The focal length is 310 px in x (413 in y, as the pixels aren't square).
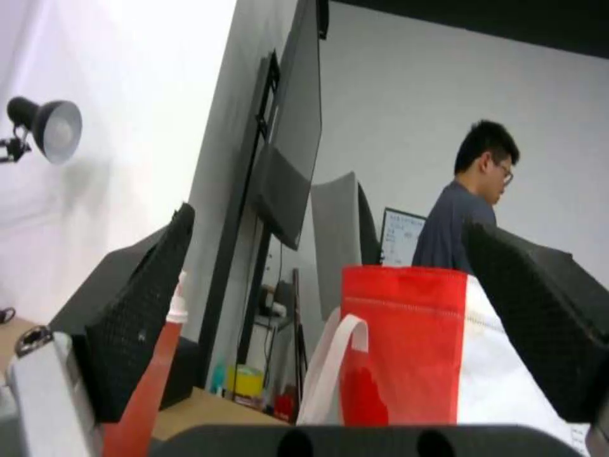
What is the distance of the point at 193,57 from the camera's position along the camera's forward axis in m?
0.89

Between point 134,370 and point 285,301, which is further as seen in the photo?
point 285,301

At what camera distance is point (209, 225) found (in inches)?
39.71

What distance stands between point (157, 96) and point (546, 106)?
3.12 meters

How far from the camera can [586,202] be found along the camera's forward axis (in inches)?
98.34

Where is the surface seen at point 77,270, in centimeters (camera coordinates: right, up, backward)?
(-65.9, -9.1, -88.0)

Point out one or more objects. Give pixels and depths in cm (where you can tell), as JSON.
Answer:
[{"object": "white-and-red takeout bag", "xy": [431, 362], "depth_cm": 27.4}, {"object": "tall red cup", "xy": [143, 394]}]

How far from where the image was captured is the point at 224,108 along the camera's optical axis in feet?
3.13

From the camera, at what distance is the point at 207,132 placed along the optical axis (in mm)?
877

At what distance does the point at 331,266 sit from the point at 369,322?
1543 mm

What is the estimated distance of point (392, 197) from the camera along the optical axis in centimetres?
272.3

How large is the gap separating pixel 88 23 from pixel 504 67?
312.3cm

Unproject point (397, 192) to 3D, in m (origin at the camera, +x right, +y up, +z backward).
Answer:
(0.807, 0.239, -2.722)

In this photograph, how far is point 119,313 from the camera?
0.08m

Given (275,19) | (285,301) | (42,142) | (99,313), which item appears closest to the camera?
(99,313)

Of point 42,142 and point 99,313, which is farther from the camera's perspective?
point 42,142

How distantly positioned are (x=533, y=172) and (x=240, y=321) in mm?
2632

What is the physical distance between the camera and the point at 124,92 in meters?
0.91
